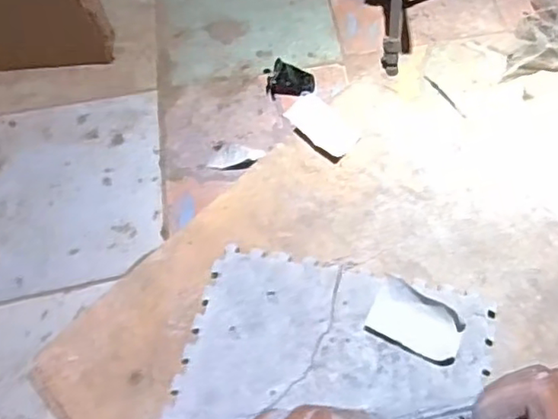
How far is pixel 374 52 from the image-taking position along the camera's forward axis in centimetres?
130.1

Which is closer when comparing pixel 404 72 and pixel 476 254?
pixel 476 254

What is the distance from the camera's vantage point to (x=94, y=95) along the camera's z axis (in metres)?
1.325

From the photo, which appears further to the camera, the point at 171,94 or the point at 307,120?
the point at 171,94

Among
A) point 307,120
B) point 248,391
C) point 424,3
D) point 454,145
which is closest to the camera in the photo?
point 248,391

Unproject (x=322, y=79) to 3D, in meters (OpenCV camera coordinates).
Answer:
(0.096, -0.283, 1.280)

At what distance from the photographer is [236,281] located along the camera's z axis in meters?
0.689

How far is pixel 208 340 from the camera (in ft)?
2.183

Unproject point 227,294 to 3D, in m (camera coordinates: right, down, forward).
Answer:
(-0.048, 0.086, 0.684)

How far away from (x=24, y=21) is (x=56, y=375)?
844 mm

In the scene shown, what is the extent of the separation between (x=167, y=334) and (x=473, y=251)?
1.117ft

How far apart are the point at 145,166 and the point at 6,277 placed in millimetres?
289

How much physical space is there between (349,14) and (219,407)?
0.987m

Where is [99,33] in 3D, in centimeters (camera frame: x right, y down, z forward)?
(-36.2, -37.2, 129.7)

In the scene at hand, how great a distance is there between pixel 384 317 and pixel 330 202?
6.30 inches

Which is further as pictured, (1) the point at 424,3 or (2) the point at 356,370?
(1) the point at 424,3

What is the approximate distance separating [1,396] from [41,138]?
0.467 meters

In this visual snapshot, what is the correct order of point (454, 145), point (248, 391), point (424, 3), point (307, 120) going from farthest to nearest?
1. point (424, 3)
2. point (454, 145)
3. point (307, 120)
4. point (248, 391)

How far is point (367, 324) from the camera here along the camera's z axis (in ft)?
2.107

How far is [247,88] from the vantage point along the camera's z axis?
1295 mm

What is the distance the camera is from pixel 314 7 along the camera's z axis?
54.06 inches

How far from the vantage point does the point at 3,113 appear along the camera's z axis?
130.8 cm

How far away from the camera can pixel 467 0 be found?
132.5 centimetres
